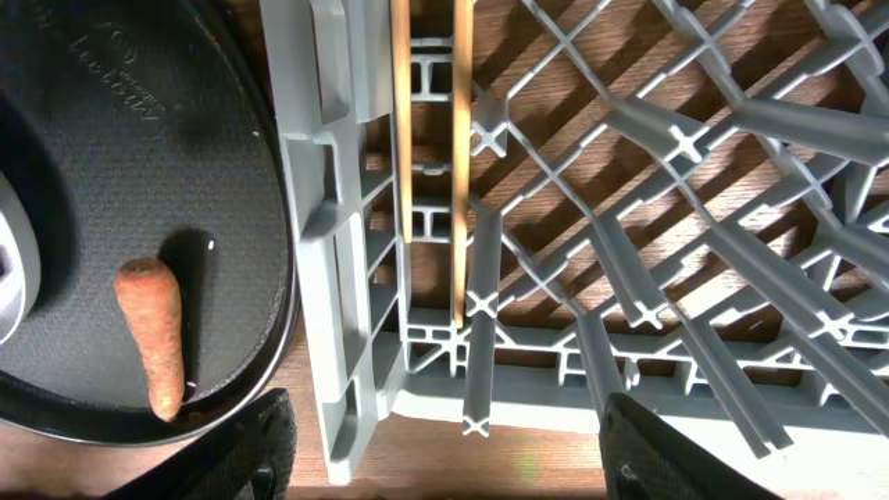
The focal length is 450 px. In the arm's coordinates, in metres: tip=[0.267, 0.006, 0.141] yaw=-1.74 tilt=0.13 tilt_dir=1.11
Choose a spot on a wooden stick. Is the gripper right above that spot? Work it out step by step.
Wooden stick: at (461, 188)
Going straight down, the gripper lands at: (467, 264)
Gap right in the picture ≈ -0.007 m
Gap up in the picture ≈ 0.015 m
Picture right, in the arm's axes = (cos(yaw), sin(yaw)) = (cos(-1.74), sin(-1.74)) = (-0.168, -0.986)
Picture up, in the arm's axes = (-sin(yaw), cos(yaw)) = (0.986, -0.168)
Move = gap right × picture right + gap up × picture up = -0.007 × (-0.168, -0.986) + 0.015 × (0.986, -0.168) = (0.016, 0.004) m
Goal = tip + move = (0.267, 0.006) + (0.016, 0.004) = (0.283, 0.010) m
Length of the move = √(0.016² + 0.004²) = 0.016 m
Lined up (within 0.02 m)? 0.016 < 0.02, so yes
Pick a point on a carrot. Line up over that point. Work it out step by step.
Carrot: at (146, 286)
Going straight down, the gripper lands at: (467, 264)
Gap right in the picture ≈ -0.181 m
Gap up in the picture ≈ -0.047 m
Picture right, in the arm's axes = (cos(yaw), sin(yaw)) = (cos(-1.74), sin(-1.74)) = (-0.168, -0.986)
Picture up, in the arm's axes = (-sin(yaw), cos(yaw)) = (0.986, -0.168)
Move = gap right × picture right + gap up × picture up = -0.181 × (-0.168, -0.986) + (-0.047) × (0.986, -0.168) = (-0.016, 0.186) m
Goal = tip + move = (0.267, 0.006) + (-0.016, 0.186) = (0.251, 0.192) m
Length of the move = √((-0.016)² + 0.186²) = 0.187 m
Lined up to begin with (within 0.02 m)? 0.187 ≥ 0.02, so no
